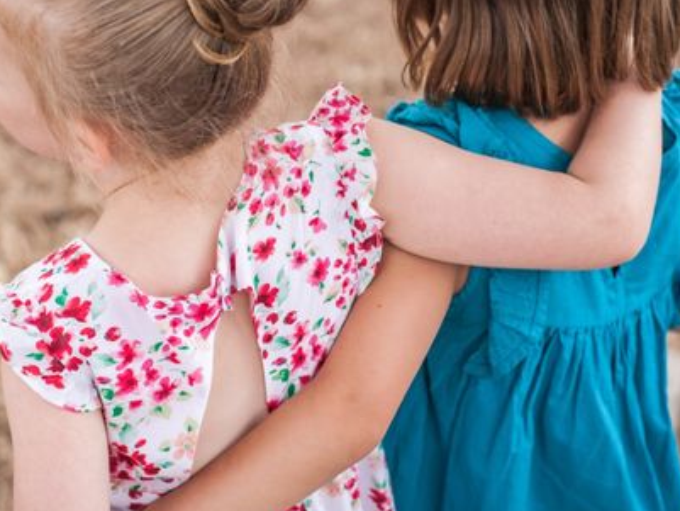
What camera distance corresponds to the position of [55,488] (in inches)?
48.1

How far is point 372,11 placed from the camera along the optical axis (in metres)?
4.41

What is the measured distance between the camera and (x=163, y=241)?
1.27 m

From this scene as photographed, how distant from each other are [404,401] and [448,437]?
9 centimetres

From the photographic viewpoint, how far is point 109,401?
1263 mm

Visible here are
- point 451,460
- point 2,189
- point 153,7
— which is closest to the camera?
point 153,7

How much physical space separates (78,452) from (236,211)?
1.02 ft

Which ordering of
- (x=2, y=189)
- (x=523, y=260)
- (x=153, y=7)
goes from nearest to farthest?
(x=153, y=7) < (x=523, y=260) < (x=2, y=189)

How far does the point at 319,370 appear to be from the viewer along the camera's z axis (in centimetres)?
143

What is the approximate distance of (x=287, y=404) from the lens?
140cm

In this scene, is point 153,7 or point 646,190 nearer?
point 153,7

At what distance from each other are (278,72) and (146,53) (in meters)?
0.22

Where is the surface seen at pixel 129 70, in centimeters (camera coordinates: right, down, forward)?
(-21, -19, 115)

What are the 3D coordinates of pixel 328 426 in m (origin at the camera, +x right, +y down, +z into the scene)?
(-0.01, 0.20, 1.38)

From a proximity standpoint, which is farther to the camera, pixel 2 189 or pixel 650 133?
pixel 2 189

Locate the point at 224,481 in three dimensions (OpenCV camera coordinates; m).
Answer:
(-0.14, 0.26, 1.37)

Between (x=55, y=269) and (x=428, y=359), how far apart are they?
1.90 ft

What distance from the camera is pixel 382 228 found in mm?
1349

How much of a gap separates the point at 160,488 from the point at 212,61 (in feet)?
1.78

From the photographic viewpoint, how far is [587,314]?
1.52m

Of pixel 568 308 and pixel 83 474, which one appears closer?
pixel 83 474

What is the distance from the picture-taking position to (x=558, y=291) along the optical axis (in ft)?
4.86

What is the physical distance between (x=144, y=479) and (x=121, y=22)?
556 mm
